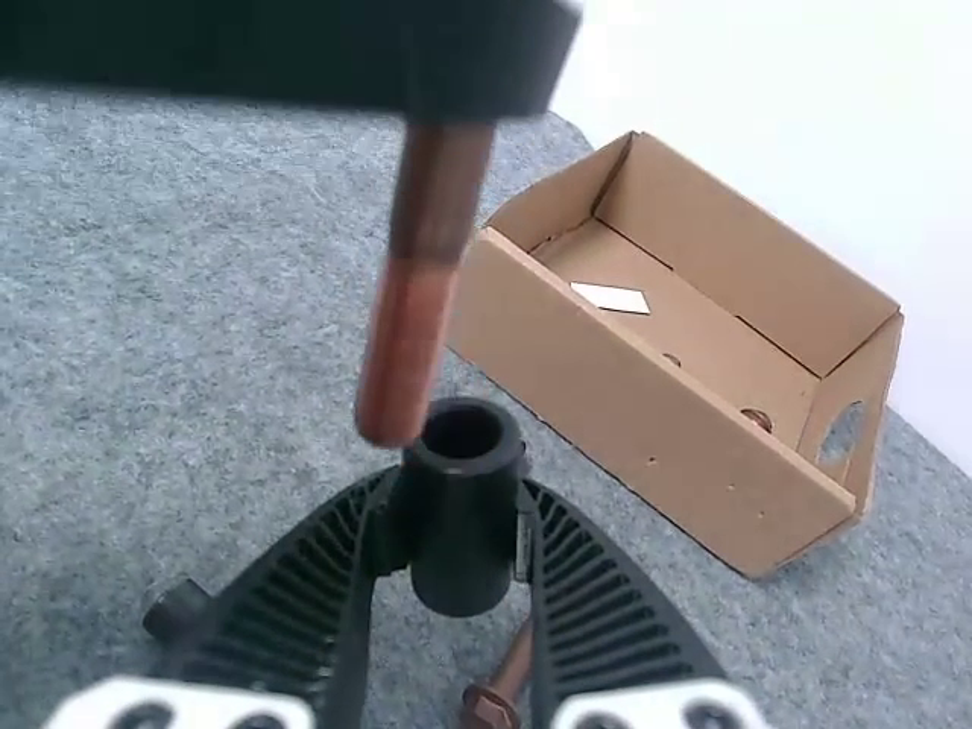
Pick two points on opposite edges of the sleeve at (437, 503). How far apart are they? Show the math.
Physical size ≈ 2.2 cm
Opposite edges: (389, 498), (517, 513)
Size in the image = sqrt((517 - 389)^2 + (513 - 498)^2) = 129 px
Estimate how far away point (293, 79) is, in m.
0.077
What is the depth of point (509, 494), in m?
0.111
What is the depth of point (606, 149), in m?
0.396
